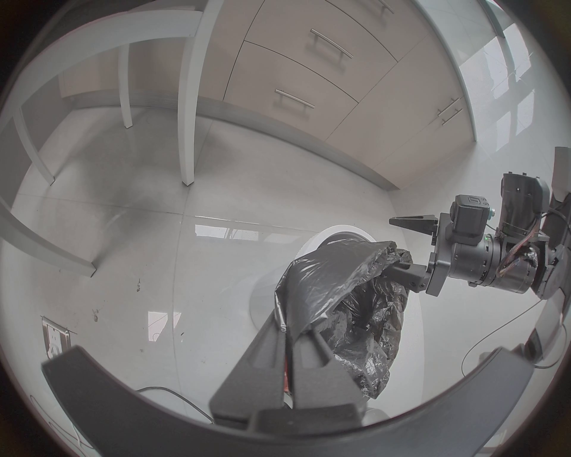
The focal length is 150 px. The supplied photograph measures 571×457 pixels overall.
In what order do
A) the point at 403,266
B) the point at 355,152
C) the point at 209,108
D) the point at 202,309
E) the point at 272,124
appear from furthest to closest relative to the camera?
the point at 355,152 > the point at 272,124 > the point at 209,108 > the point at 202,309 > the point at 403,266

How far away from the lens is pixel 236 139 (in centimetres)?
52.6

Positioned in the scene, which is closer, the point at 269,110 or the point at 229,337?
the point at 229,337

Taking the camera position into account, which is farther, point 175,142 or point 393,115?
point 393,115

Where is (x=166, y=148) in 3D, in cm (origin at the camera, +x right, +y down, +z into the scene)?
(-37.4, -25.1, 37.3)

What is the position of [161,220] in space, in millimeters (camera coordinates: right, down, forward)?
(-298, -20, 308)

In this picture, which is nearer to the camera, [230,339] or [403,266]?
[403,266]

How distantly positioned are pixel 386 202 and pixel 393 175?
0.749ft

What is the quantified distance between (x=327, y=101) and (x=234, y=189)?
1.521 feet

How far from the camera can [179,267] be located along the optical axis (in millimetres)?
294

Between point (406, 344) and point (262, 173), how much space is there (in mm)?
1065

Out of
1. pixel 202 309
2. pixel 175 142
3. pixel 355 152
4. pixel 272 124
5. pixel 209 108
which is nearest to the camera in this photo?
pixel 202 309

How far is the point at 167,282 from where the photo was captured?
0.883ft

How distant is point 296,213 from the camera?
20.45 inches

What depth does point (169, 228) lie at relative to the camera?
31.2 cm

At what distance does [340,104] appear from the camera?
1.499 ft

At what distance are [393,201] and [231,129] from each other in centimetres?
117.4

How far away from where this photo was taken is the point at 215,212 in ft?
1.26

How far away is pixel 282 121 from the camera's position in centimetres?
52.3

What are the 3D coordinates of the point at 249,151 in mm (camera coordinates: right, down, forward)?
(-134, -287, 530)

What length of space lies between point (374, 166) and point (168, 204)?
961mm

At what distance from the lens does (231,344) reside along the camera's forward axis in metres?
0.28

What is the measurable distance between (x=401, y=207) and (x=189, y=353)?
4.420ft
